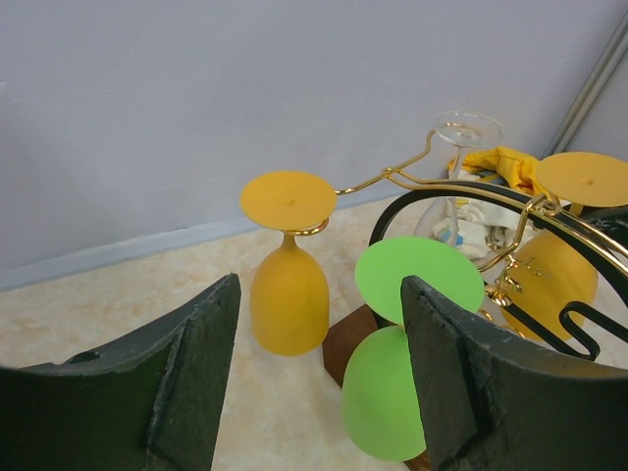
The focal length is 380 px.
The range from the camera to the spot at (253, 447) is 399 mm.
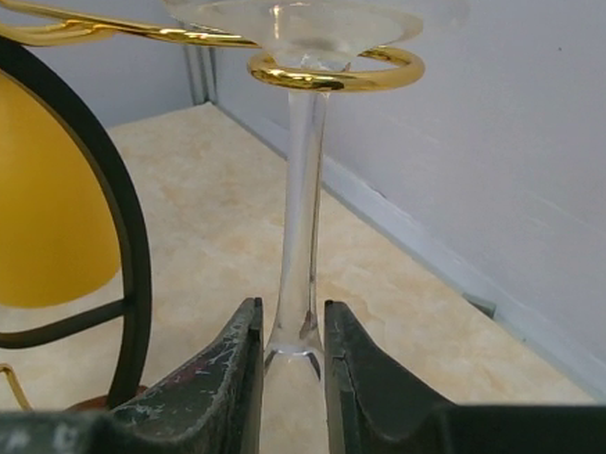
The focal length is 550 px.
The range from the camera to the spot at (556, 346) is 374 mm.
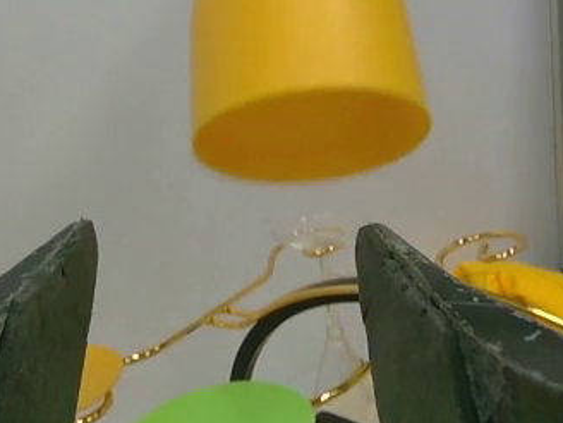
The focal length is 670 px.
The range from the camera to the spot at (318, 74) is 192 mm.
